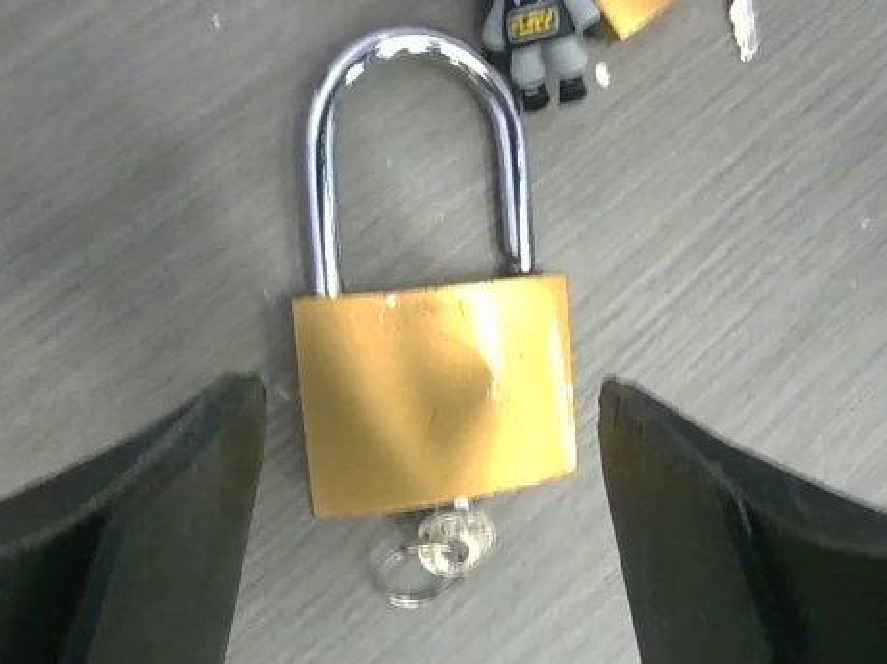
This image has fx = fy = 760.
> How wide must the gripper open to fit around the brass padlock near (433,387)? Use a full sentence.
Edge to edge, the brass padlock near (433,387) spans 5.6 centimeters.
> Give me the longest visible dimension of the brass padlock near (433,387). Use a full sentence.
Measured along its longest side, the brass padlock near (433,387) is about 11.1 centimeters.
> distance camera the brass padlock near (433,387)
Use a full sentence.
The brass padlock near (433,387) lies at roughly 17.1 centimeters from the camera.
